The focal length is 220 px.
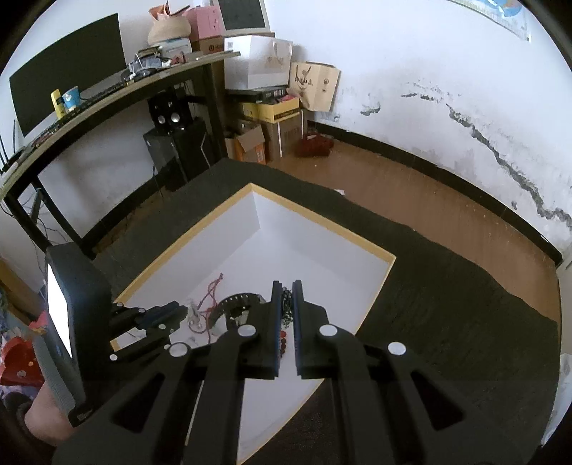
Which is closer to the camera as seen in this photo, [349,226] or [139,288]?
[139,288]

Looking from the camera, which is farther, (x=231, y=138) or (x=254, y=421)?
(x=231, y=138)

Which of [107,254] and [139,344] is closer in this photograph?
[139,344]

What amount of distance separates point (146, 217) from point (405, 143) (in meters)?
1.513

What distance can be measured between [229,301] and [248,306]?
0.026 m

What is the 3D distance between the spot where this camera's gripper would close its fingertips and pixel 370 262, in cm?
17.5

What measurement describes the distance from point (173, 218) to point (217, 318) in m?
0.297

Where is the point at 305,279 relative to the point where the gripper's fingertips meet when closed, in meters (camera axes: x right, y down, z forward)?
(0.028, 0.036, 0.217)

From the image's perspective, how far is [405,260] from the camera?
1.186ft

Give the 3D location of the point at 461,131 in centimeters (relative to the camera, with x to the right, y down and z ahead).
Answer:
(107.8, -64.0, 91.5)

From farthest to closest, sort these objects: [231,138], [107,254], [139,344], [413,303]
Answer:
[231,138]
[107,254]
[413,303]
[139,344]

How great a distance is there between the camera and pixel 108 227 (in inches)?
41.36

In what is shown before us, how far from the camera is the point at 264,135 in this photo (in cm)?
125.3

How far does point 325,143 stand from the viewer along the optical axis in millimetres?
1375

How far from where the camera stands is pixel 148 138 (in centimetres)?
93.5

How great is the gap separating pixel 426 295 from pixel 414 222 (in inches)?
33.61

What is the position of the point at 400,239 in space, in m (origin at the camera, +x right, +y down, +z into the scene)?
(0.223, 0.009, 0.393)

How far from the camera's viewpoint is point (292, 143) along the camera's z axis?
1403 millimetres

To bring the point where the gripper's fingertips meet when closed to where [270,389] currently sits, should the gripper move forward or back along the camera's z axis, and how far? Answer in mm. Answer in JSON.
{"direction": "forward", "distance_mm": 111}

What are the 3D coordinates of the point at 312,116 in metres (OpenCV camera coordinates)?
(0.202, -0.937, 1.553)

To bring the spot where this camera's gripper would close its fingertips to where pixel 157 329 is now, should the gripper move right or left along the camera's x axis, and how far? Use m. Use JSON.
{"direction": "left", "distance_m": 0.125}

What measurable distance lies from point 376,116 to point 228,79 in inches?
38.87

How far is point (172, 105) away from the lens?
0.787 m

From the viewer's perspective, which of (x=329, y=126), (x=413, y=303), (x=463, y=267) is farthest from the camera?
(x=329, y=126)

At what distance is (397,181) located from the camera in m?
1.233

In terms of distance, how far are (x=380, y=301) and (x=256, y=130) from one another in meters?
1.108

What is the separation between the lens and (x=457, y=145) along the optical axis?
99.8 centimetres
